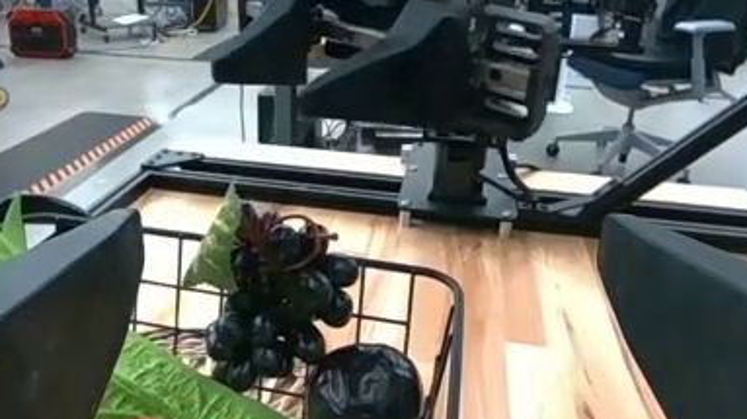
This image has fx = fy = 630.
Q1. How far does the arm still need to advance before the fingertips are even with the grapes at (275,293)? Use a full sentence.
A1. The forward offset of the grapes at (275,293) from the gripper's fingertips along the gripper's axis is 0.186 m.

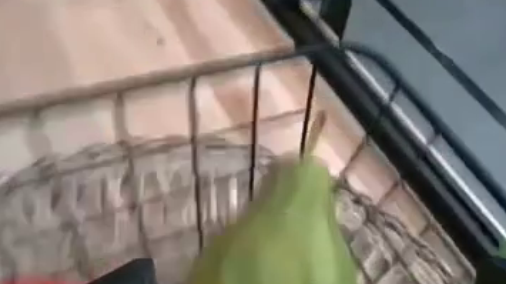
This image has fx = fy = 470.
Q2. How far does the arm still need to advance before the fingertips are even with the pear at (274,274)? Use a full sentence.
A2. The forward offset of the pear at (274,274) from the gripper's fingertips along the gripper's axis is 0.064 m.

